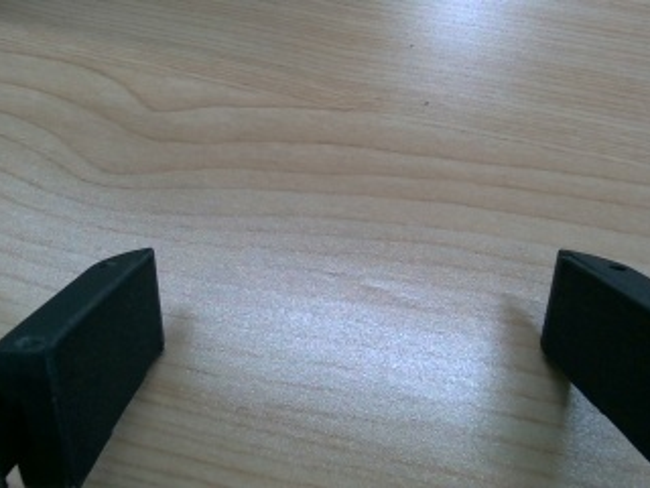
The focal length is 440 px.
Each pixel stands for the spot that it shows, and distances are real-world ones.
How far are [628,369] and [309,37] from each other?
5.11 inches

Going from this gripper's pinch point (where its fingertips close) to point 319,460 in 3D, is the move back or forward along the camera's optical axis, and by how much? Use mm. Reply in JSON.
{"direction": "back", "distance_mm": 24}

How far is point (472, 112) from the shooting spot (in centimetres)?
13.4

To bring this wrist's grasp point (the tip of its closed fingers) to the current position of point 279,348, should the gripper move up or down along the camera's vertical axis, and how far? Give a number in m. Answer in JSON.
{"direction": "down", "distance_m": 0.017}

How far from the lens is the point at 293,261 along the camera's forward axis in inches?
4.31

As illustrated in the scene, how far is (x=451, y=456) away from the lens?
0.294ft

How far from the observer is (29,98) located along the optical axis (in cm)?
13.3

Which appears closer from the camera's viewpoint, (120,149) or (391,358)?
(391,358)

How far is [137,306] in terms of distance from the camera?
7.5cm

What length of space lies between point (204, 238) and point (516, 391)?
81 millimetres

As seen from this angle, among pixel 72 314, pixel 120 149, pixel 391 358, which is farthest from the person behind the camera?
pixel 120 149

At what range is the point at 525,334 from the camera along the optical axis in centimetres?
10.2

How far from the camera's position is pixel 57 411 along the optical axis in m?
0.056

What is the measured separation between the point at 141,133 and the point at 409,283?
0.088 m

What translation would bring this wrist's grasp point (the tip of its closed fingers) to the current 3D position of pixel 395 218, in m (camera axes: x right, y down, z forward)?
(0.013, -0.013, 0.003)

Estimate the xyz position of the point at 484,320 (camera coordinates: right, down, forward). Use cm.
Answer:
(3.7, 1.8, 10.4)

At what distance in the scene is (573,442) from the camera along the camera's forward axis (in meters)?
0.092

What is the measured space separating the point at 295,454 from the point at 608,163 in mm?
114

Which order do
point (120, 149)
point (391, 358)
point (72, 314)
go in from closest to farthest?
point (72, 314), point (391, 358), point (120, 149)

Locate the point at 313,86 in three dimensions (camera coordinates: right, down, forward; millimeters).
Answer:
(-4, -49, 138)

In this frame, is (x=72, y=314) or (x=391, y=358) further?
(x=391, y=358)

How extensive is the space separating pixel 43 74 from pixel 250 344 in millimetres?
114

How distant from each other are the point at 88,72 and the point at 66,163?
37 mm

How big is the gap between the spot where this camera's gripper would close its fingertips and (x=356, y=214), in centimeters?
1.5

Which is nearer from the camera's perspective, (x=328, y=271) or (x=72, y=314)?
(x=72, y=314)

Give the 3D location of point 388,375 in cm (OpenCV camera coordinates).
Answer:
(1.4, 2.9, 9.7)

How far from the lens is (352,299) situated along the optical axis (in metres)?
0.105
